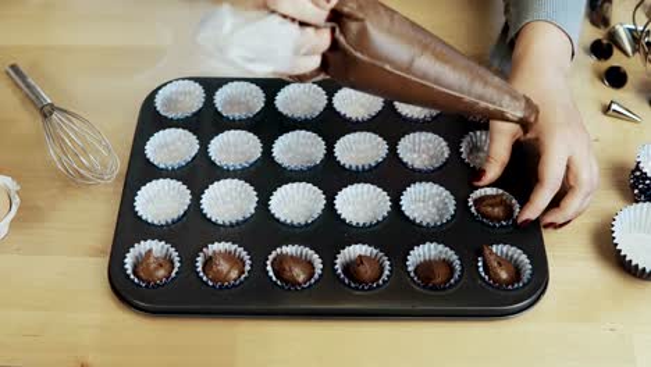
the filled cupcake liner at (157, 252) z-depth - 101 centimetres.
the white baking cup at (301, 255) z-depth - 100 centimetres.
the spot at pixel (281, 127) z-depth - 110 centimetres.
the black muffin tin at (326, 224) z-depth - 102 centimetres.
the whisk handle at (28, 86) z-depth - 114 centimetres.
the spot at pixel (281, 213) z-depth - 104 centimetres.
